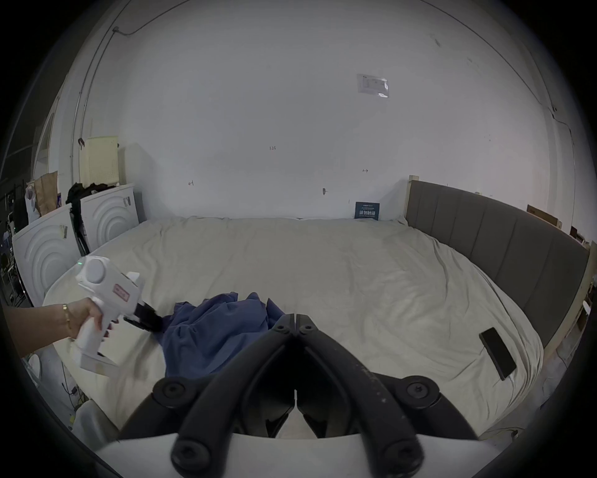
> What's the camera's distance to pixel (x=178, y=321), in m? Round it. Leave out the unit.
0.30
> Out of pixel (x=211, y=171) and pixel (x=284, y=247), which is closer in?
pixel (x=284, y=247)
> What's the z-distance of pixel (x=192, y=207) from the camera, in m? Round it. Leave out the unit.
1.18
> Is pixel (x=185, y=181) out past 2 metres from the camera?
no
